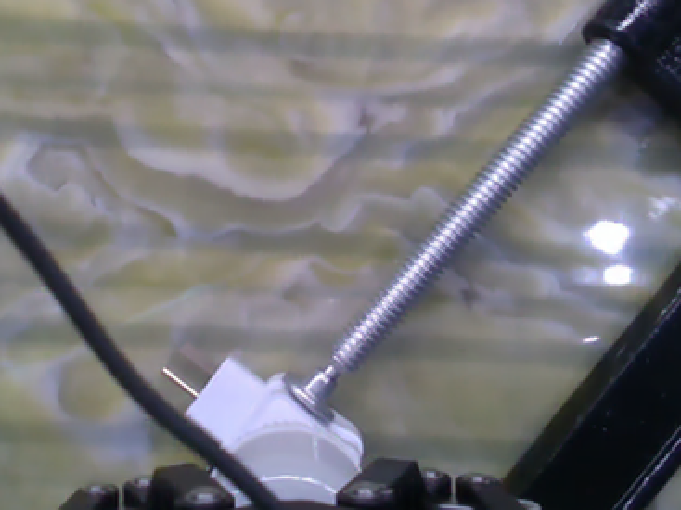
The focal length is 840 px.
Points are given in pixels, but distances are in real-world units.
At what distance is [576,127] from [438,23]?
0.222ft

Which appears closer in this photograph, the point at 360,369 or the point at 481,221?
the point at 481,221

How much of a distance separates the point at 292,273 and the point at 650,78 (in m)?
0.154

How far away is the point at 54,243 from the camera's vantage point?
1.063ft

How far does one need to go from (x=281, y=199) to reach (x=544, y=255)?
0.349ft

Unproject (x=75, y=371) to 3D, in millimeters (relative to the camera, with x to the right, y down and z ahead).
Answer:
(-104, 46, 326)

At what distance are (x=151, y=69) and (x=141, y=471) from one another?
0.517 ft

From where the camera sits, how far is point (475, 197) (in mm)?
309

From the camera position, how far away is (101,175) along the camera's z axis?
0.325 metres

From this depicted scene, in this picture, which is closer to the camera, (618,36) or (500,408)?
(618,36)

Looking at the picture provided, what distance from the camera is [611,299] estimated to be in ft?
1.106

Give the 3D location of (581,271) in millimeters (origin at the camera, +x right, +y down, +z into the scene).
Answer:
(95, 7, 336)

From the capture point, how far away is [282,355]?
13.01 inches

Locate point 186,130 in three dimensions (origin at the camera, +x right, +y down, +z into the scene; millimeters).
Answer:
(-61, -49, 326)

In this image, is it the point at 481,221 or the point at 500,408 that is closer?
the point at 481,221

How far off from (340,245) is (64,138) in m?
0.117

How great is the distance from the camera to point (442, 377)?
13.17 inches

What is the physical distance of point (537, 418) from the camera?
336mm

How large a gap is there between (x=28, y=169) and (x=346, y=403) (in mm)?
155

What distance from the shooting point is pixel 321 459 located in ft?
0.786

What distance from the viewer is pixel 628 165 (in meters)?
0.336
